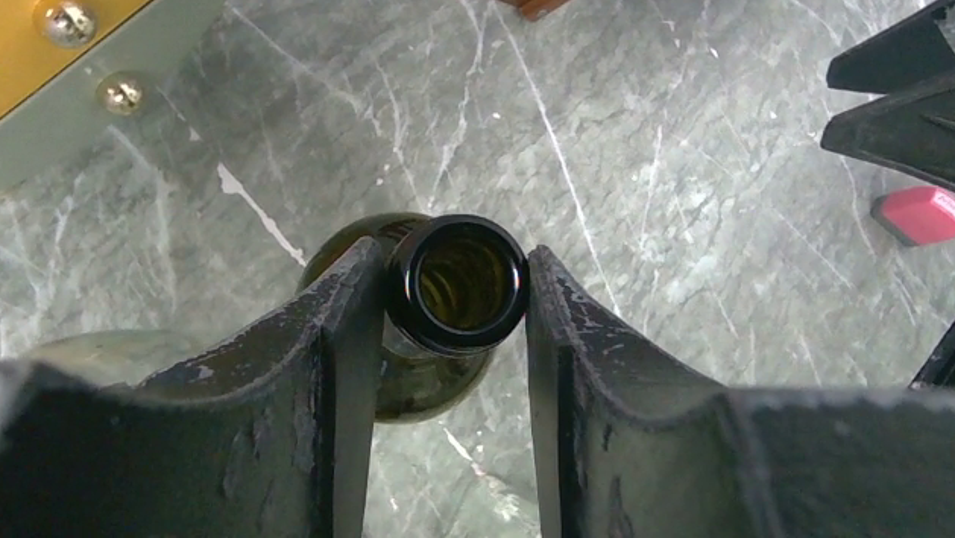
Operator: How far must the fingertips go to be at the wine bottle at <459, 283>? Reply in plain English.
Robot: Measured at the fingertips, my distance to the wine bottle at <459, 283> is 1.2 cm.
